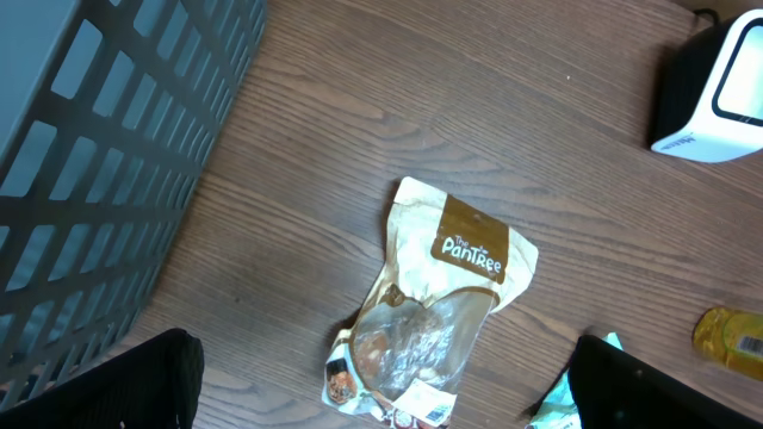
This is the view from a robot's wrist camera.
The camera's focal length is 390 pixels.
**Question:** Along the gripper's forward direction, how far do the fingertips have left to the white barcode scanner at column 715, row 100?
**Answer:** 29.1 cm

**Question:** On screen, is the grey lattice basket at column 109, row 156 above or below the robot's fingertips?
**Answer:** above

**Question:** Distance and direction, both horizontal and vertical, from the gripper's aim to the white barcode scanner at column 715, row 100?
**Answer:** right: 30.4 cm; up: 1.3 cm

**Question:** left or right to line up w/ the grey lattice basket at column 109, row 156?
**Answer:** left

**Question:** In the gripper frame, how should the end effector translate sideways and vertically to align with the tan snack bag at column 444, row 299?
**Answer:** right: 5.4 cm; down: 14.3 cm

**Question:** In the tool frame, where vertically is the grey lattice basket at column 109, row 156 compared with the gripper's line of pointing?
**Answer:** up: 1.9 cm

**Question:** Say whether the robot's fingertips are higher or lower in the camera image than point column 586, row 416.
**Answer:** higher

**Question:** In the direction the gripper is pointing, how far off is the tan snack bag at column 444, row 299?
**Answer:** 20.1 cm

